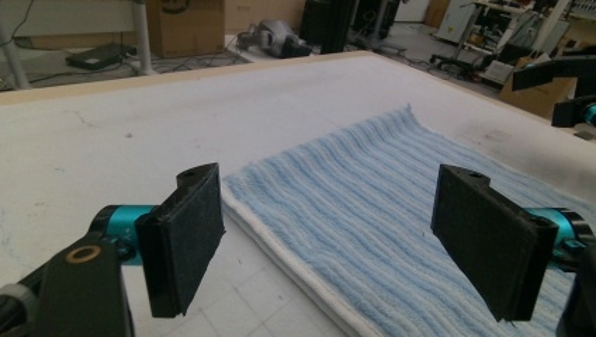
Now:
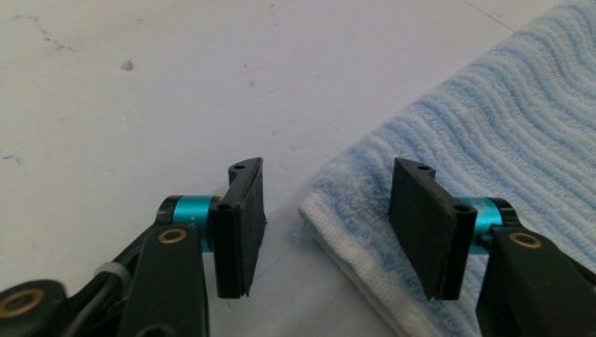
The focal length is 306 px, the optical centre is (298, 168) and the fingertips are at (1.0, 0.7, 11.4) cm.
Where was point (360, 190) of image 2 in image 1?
[244, 180]
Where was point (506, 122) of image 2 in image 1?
[326, 162]
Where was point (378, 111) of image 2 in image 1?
[262, 156]
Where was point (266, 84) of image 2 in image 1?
[206, 147]
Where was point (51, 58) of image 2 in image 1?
[84, 129]
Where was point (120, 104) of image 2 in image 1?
[122, 151]
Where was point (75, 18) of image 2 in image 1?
[100, 113]
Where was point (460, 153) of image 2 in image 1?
[298, 171]
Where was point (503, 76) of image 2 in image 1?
[325, 143]
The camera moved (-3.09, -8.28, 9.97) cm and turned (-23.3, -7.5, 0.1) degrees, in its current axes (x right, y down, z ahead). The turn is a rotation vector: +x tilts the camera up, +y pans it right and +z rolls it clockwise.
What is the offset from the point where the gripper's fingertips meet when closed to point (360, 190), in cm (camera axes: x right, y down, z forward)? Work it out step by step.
Same point in image 1: (244, 180)
Lens distortion: small
Corrected for the turn = (244, 180) rotated by (23.3, 7.5, -0.1) degrees = (283, 51)
Disparity in y = 51 - 190 = -139 px
Pixels from centre = 51 - 168 = -117 px
Depth = (focal length * move down - pixels from centre * move ahead) / disparity = (306 * (-8.28) - (-117) * 9.97) / (-139) = (-2533.68 - (-1166.49)) / (-139) = -1367.19 / (-139) = 9.8 cm
Right of the camera = (x - centre x) * depth / focal length = (360 - 298) * 9.8 / 306 = 2.0 cm
Down from the camera = (y - centre y) * depth / focal length = (190 - 168) * 9.8 / 306 = 0.7 cm
Offset = (right, down, depth) - fingertips = (2.0, 0.7, 9.8) - (1.0, 0.7, 11.4) = (1.0, 0.0, -1.6) cm
Is that point where the fingertips would close? yes
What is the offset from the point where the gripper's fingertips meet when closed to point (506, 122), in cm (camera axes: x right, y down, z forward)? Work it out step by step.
Same point in image 1: (326, 162)
Lens distortion: small
Corrected for the turn = (326, 162) rotated by (23.3, 7.5, -0.1) degrees = (372, 27)
Disparity in x = 372 - 506 = -134 px
Pixels from centre = 372 - 298 = 74 px
Depth = (focal length * move right - pixels from centre * move ahead) / disparity = (306 * (-3.09) - 74 * 9.97) / (-134) = (-945.54 - 737.78) / (-134) = -1683.32 / (-134) = 12.6 cm
Right of the camera = (x - centre x) * depth / focal length = (506 - 298) * 12.6 / 306 = 8.6 cm
Down from the camera = (y - centre y) * depth / focal length = (122 - 168) * 12.6 / 306 = -1.9 cm
Offset = (right, down, depth) - fingertips = (8.6, -1.9, 12.6) - (1.0, 0.7, 11.4) = (7.6, -2.6, 1.2) cm
Is that point where the fingertips would close? no
